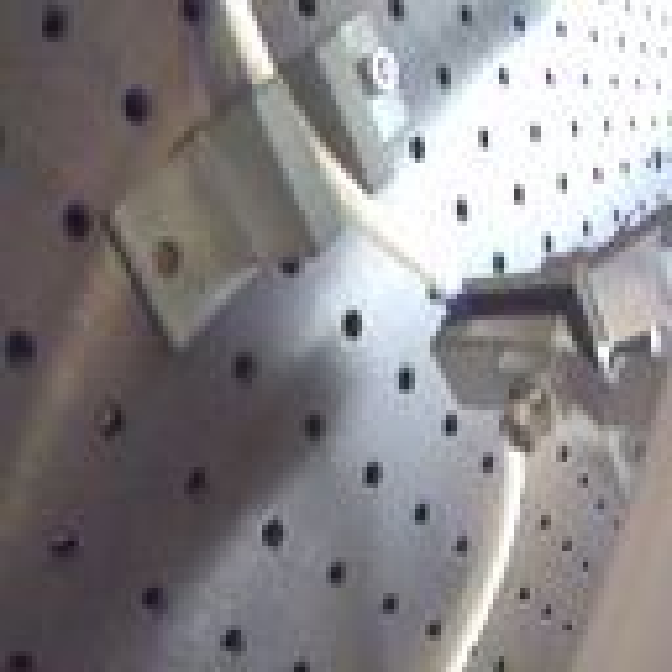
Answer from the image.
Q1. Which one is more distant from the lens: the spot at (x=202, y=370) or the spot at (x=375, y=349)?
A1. The spot at (x=375, y=349)

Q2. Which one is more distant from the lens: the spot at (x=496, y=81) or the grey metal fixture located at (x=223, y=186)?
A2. The spot at (x=496, y=81)

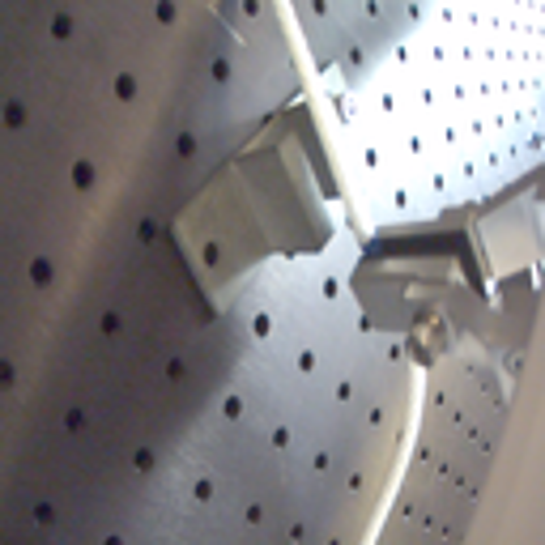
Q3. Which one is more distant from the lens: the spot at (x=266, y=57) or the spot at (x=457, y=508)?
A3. The spot at (x=457, y=508)

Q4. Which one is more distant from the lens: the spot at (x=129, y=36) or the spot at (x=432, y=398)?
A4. The spot at (x=432, y=398)

